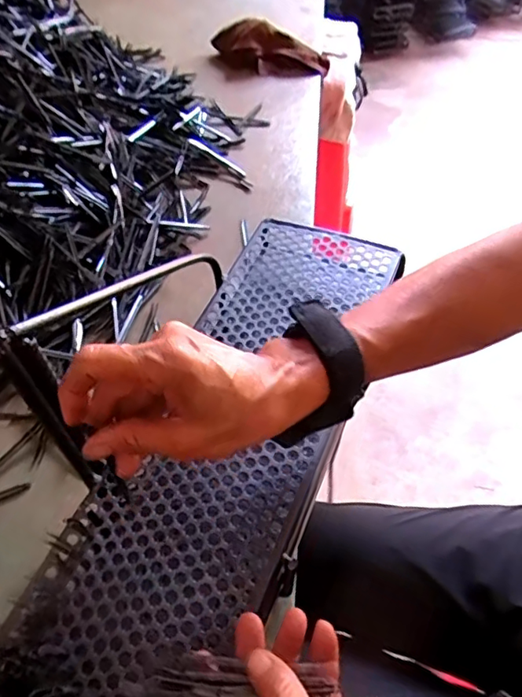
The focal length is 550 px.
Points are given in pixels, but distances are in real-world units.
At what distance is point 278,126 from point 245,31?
6.83 inches

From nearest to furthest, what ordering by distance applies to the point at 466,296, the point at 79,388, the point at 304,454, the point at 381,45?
the point at 79,388, the point at 466,296, the point at 304,454, the point at 381,45

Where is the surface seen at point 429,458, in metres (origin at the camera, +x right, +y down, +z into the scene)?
(0.335, 0.218, 1.093)

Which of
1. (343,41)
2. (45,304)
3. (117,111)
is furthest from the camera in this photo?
(343,41)

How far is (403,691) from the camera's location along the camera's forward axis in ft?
1.458

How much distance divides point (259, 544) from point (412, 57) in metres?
1.904

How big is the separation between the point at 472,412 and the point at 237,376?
932 mm

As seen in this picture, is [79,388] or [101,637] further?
[101,637]

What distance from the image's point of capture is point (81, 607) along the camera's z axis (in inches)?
13.53

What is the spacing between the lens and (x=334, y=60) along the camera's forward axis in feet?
3.490

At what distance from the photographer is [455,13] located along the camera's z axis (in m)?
1.755

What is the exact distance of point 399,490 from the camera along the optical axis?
105.8cm

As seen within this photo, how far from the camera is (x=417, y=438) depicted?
1106mm

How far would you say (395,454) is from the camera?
1.098 meters

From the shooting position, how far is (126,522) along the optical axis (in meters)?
0.376

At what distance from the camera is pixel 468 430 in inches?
43.30

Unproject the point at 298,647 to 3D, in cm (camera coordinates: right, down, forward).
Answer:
(2.0, 16.3, 30.0)

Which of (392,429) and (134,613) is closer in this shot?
(134,613)

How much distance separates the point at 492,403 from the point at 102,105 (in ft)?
2.902

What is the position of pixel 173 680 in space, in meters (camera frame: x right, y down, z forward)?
(-0.047, 0.178, 0.296)

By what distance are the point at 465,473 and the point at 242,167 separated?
0.735 m

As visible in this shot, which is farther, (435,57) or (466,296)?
(435,57)

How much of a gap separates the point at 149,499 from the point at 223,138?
543mm
